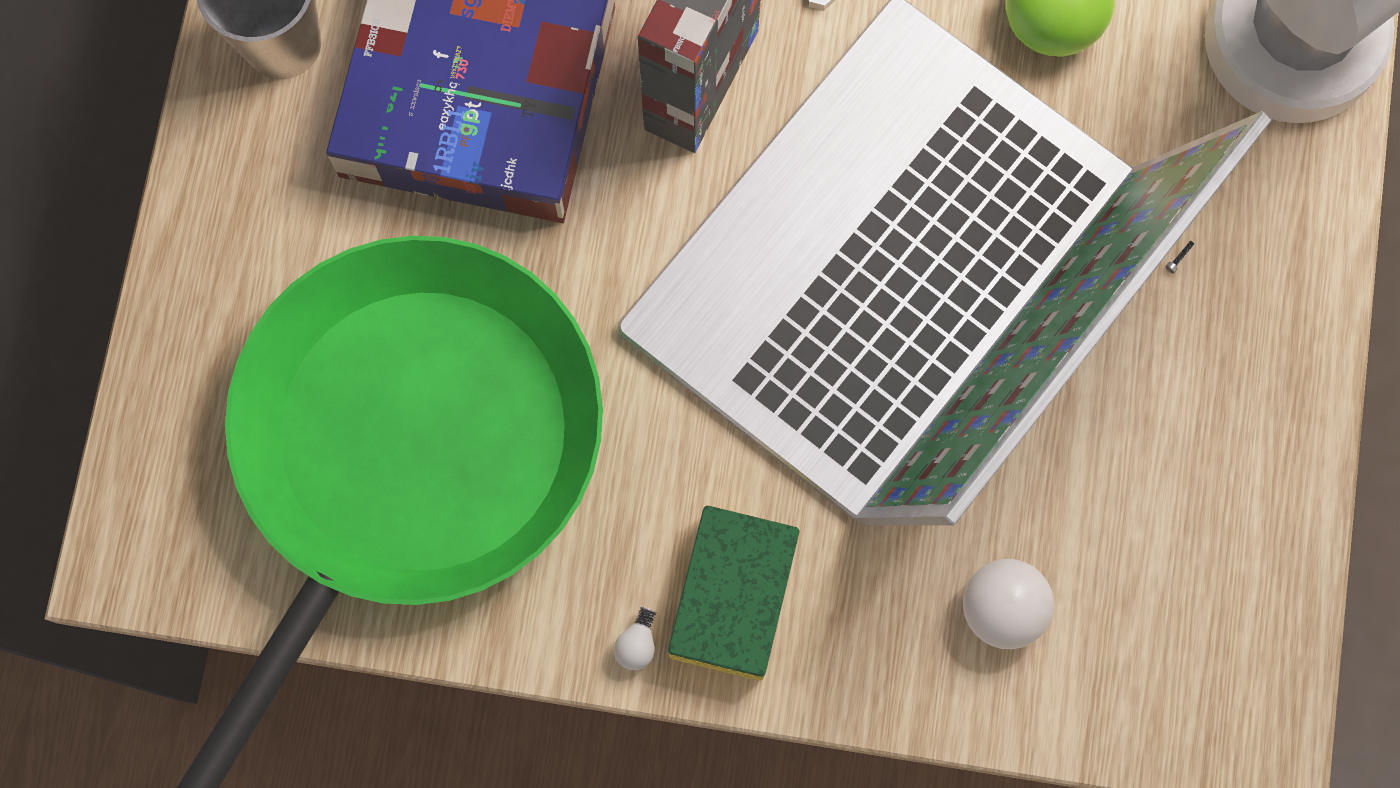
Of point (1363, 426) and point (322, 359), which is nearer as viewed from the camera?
point (322, 359)

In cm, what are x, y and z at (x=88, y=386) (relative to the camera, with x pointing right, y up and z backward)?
(-51.2, 0.6, -169.4)

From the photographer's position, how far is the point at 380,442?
1.32 meters

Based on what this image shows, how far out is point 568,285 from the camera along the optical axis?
4.430 ft

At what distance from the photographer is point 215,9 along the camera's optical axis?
1.32 meters

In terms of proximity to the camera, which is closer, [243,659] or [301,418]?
[301,418]

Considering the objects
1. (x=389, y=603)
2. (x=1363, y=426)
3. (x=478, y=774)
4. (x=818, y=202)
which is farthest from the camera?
(x=478, y=774)

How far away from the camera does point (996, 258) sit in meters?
1.34

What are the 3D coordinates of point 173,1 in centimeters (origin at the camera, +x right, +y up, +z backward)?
(-45.8, 34.1, -175.8)

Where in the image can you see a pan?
(403, 439)

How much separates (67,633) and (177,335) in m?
0.51

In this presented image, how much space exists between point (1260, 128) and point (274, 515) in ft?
2.13

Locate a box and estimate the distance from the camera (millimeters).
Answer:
[691, 63], 1216 millimeters

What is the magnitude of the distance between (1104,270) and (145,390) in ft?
2.05

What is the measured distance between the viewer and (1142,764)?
4.207ft

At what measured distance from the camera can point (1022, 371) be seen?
3.960ft

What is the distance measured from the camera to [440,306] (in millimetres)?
1343

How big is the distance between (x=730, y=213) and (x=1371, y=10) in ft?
1.38

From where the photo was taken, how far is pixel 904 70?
137.2 centimetres
